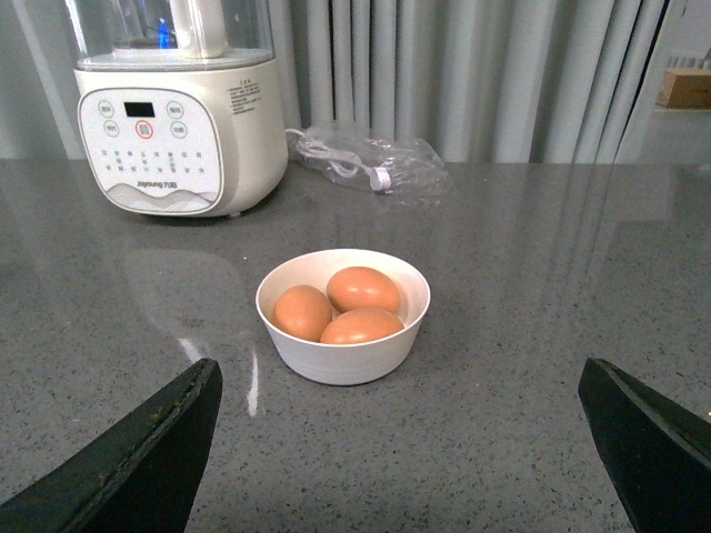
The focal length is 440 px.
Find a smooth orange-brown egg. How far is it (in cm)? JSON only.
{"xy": [353, 288], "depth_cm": 32.6}
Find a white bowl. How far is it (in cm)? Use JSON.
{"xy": [324, 363], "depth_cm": 27.1}
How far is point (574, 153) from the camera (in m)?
0.721
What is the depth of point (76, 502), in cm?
6.1
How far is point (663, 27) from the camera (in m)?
0.607
